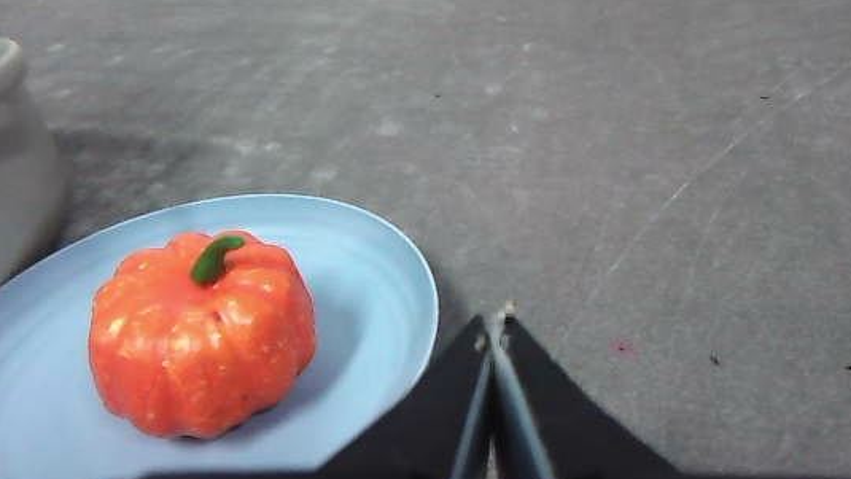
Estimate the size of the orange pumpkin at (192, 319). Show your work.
Actual size: about 7.3 cm
Edges: (157, 249), (243, 419)
Apparent size = sqrt((243 - 157)^2 + (419 - 249)^2) = 191 px
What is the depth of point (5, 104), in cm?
29.2
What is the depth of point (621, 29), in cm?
60.6
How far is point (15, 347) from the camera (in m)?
0.310
